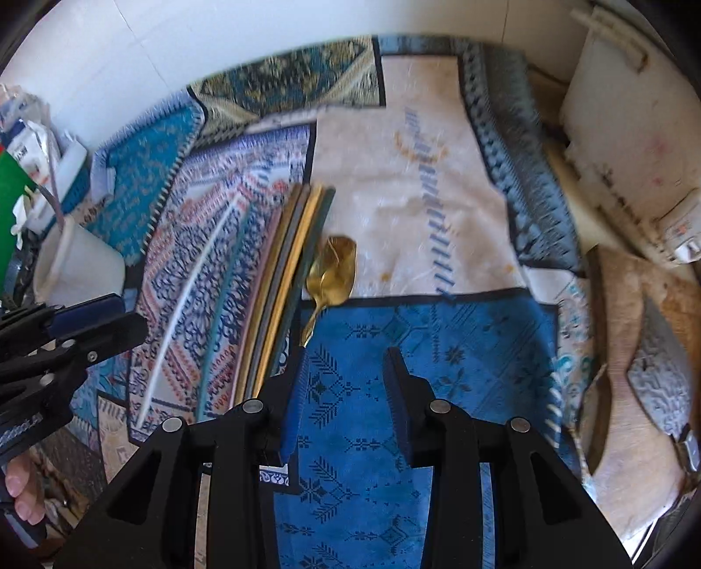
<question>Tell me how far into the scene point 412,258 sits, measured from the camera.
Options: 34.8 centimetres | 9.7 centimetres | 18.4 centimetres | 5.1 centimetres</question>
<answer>18.4 centimetres</answer>
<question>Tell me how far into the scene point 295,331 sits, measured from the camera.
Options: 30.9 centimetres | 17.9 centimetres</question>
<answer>17.9 centimetres</answer>
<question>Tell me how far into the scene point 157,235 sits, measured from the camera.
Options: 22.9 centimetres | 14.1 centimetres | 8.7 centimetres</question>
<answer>22.9 centimetres</answer>
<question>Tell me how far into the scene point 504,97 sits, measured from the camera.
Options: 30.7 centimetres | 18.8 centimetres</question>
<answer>18.8 centimetres</answer>
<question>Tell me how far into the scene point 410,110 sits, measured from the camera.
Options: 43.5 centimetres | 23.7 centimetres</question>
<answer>23.7 centimetres</answer>
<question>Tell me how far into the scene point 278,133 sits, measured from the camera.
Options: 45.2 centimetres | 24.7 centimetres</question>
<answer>24.7 centimetres</answer>
